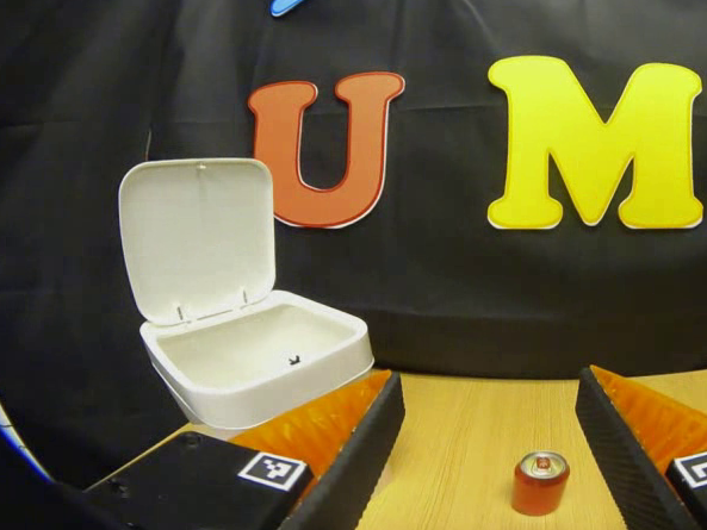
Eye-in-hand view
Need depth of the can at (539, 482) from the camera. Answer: ~12.8 in
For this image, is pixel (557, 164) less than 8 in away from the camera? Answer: no
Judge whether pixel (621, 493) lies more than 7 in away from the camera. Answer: no
